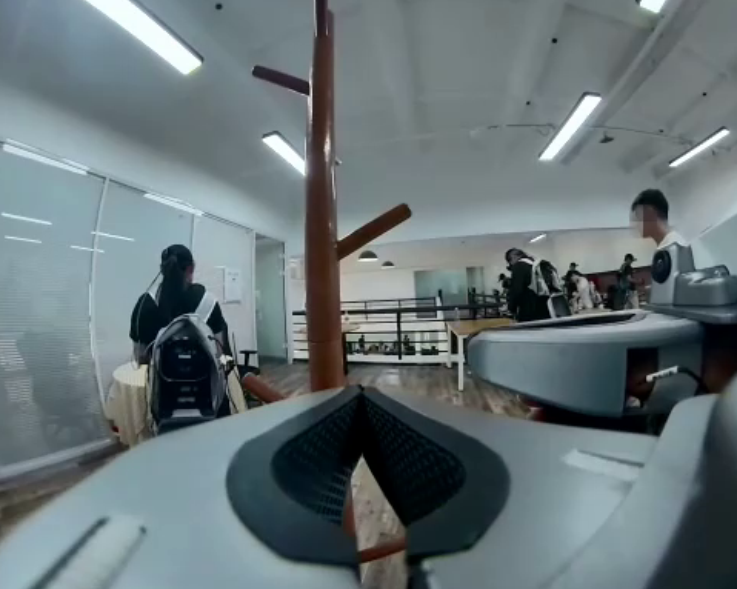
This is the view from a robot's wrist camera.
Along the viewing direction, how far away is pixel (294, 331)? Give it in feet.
14.1 ft.
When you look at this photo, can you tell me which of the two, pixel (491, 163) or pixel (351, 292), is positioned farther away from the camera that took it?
Pixel (351, 292).
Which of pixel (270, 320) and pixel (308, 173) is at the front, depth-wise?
Pixel (308, 173).
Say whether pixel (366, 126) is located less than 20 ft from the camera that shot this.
Yes.
